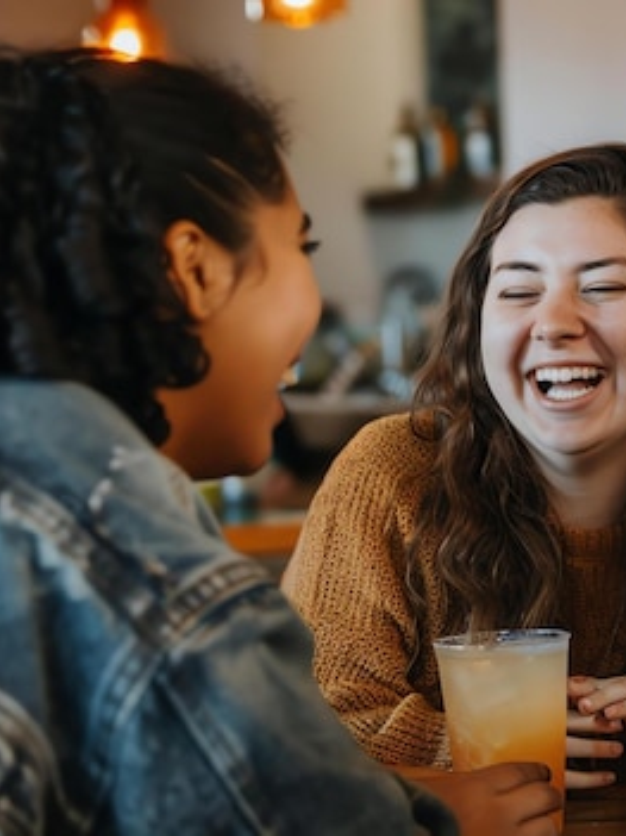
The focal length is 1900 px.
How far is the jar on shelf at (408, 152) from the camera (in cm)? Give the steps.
Endpoints: (403, 105), (407, 189)
Real size: about 29.7 cm
Apparent size = sqrt((407 - 403)^2 + (189 - 105)^2) = 84 px
Depth = focal length * real size / apparent size = 1900 * 29.7 / 84 = 671.8 cm
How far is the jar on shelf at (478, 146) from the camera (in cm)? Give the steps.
Endpoints: (477, 101), (483, 181)
Real size: about 27.0 cm
Apparent size = sqrt((483 - 477)^2 + (181 - 101)^2) = 80 px
Depth = focal length * real size / apparent size = 1900 * 27.0 / 80 = 641.2 cm
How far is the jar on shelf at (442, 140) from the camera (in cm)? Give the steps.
Endpoints: (437, 106), (443, 182)
Real size: about 26.5 cm
Apparent size = sqrt((443 - 437)^2 + (182 - 106)^2) = 76 px
Depth = focal length * real size / apparent size = 1900 * 26.5 / 76 = 662.5 cm
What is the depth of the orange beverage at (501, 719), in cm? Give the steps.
Endpoints: (560, 629), (560, 790)
Real size: about 13.7 cm
Apparent size = 790 - 629 = 161 px
Depth = focal length * real size / apparent size = 1900 * 13.7 / 161 = 161.7 cm
